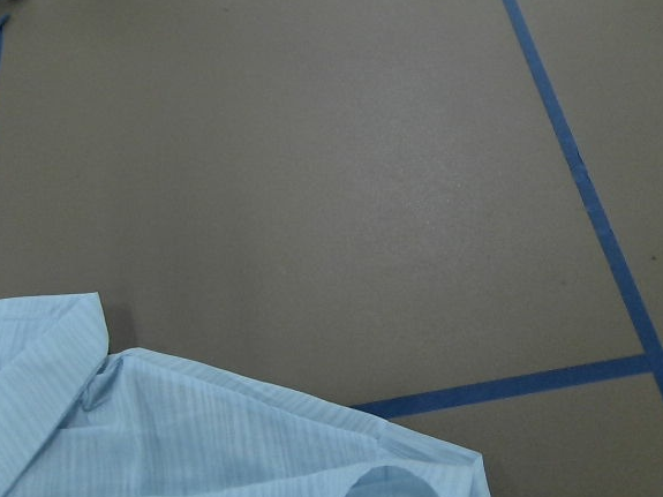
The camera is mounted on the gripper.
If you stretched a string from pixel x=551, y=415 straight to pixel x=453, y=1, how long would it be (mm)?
306 mm
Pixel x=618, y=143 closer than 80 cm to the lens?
Yes
